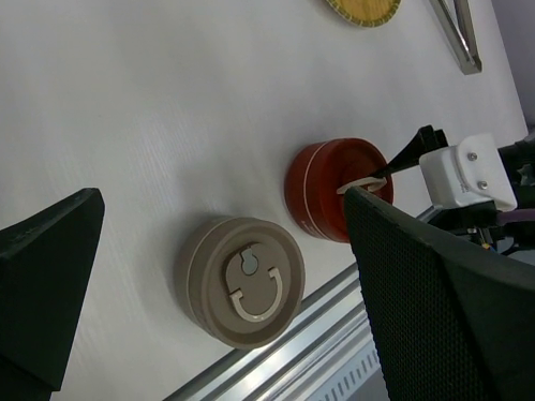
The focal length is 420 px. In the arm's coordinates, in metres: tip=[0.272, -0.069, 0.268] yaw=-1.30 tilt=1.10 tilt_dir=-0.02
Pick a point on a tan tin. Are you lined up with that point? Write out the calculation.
Tan tin: pixel (239, 284)
Where the gripper would land if lowered straight down: (85, 204)
Gap right in the picture: about 0.125 m
Gap up in the picture: about -0.069 m
Picture right, in the arm's axes = (cos(yaw), sin(yaw)) = (cos(-1.30), sin(-1.30)) = (0.267, -0.964)
Picture up, in the arm's axes = (-sin(yaw), cos(yaw)) = (0.964, 0.267)
Move = gap right * picture right + gap up * picture up = 0.125 * (0.267, -0.964) + (-0.069) * (0.964, 0.267) = (-0.033, -0.139) m
New position = tip + move = (0.272, -0.069) + (-0.033, -0.139) = (0.239, -0.208) m
Distance to move = sqrt((-0.033)^2 + (-0.139)^2) = 0.143 m
Lined up (within 0.02 m)? 0.143 >= 0.02, so no
